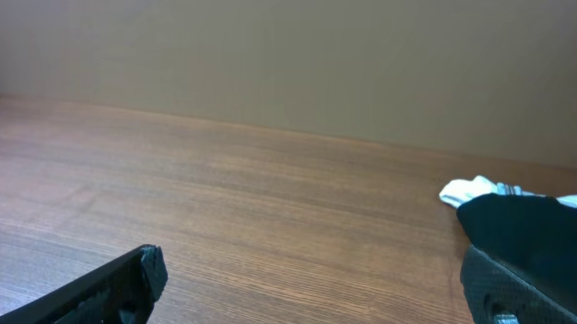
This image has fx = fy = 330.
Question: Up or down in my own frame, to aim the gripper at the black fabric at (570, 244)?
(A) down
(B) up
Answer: A

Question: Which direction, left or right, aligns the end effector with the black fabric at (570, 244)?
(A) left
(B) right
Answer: B

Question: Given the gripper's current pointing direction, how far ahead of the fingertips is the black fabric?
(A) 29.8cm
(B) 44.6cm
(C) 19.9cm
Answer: C

